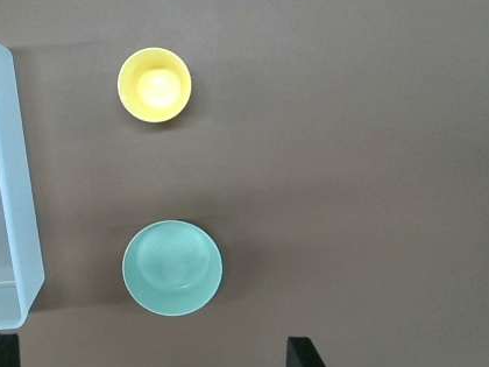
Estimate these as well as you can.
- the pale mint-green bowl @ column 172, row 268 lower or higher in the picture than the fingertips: Higher.
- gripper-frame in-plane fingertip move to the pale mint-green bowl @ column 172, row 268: Left by 0.5 centimeters; down by 9.8 centimeters.
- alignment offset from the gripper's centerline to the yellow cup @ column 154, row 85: Left by 2.6 centimeters; up by 13.3 centimeters.
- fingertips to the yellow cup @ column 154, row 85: 41.8 centimeters.
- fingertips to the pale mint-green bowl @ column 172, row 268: 42.5 centimeters.
